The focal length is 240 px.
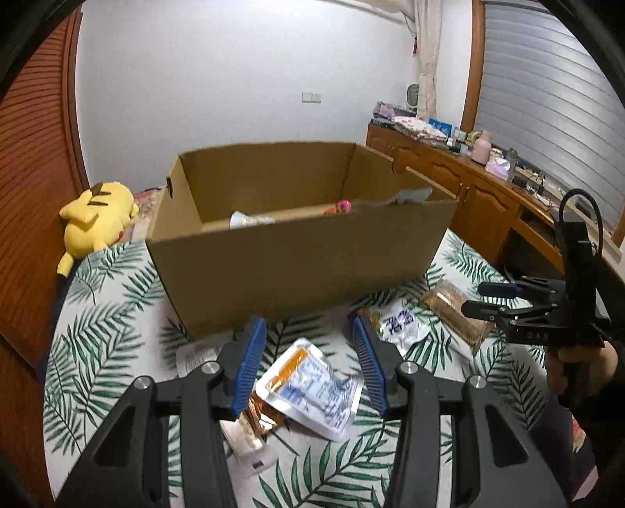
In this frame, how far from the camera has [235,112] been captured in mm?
1544

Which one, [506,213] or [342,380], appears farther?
[506,213]

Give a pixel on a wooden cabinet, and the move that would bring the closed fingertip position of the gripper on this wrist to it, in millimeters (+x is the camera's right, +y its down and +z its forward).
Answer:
[469,184], offset (976, -497, 1062)

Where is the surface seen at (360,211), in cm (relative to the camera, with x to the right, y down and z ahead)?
(3.8, -3.6, 18.0)

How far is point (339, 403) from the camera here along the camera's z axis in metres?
0.169

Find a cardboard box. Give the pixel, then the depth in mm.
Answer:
(297, 258), 187 mm

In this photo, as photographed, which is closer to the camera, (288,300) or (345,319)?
(288,300)

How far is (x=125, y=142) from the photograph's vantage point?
127.8 centimetres

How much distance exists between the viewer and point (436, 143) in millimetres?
1431

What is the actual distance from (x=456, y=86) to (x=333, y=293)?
216.6 centimetres

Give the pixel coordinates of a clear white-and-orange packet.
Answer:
(309,391)

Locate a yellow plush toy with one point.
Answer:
(98, 219)

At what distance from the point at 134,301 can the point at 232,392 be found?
250mm

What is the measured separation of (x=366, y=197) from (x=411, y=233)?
0.578 feet

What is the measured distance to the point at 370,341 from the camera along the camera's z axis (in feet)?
0.318

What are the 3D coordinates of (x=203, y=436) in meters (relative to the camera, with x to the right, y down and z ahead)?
(-0.029, 0.048, 0.047)

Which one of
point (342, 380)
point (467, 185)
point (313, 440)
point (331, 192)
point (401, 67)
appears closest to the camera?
point (313, 440)

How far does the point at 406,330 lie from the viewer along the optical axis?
22.5cm

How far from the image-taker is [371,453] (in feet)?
0.464

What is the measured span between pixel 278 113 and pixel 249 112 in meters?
0.235

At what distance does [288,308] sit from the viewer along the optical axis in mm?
229
